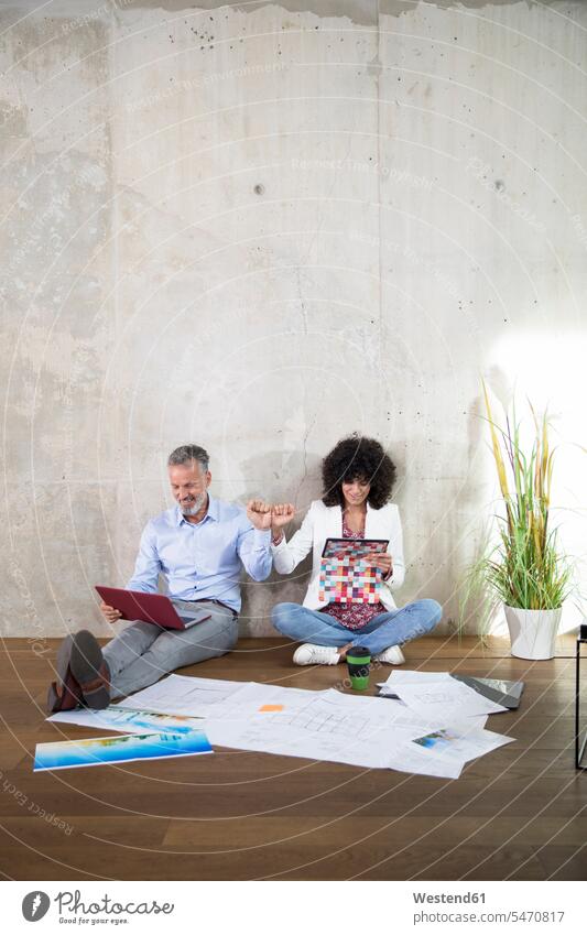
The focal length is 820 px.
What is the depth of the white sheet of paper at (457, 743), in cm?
232.6
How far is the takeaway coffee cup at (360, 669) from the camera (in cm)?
283.6
